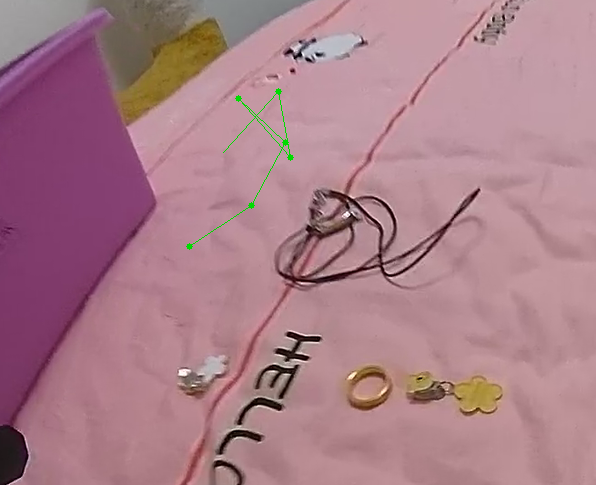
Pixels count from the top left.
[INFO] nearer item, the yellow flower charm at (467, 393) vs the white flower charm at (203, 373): The yellow flower charm.
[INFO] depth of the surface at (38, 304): 0.380 metres.
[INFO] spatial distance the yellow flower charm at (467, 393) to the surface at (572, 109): 0.258 metres.
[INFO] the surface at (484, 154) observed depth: 0.362 metres.
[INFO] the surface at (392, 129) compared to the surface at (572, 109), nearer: The surface at (572, 109).
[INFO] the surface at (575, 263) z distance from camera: 0.259 metres.
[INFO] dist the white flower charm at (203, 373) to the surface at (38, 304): 0.161 metres.
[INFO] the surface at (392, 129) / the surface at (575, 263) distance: 0.210 metres.
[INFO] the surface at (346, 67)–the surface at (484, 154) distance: 0.264 metres.
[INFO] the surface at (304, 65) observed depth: 0.628 metres.
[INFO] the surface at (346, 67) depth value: 0.581 metres.
